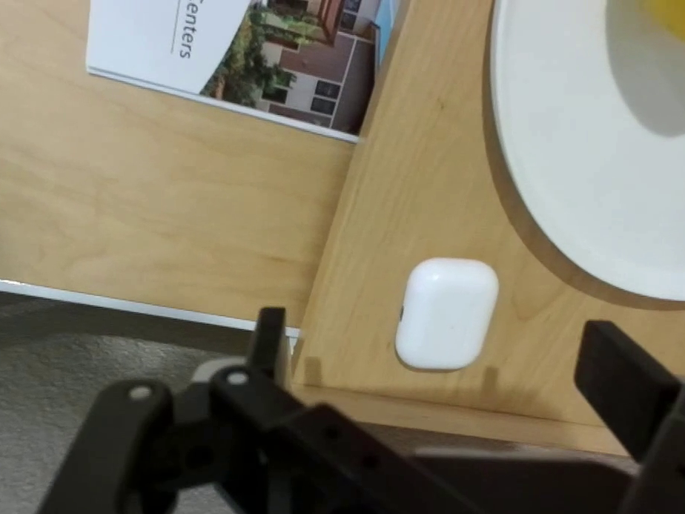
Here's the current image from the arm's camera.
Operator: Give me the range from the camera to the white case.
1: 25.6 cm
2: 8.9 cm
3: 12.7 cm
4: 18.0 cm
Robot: 1
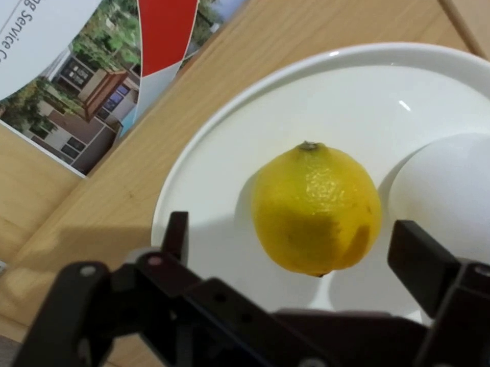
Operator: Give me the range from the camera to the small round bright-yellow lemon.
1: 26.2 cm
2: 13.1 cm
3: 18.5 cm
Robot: 3
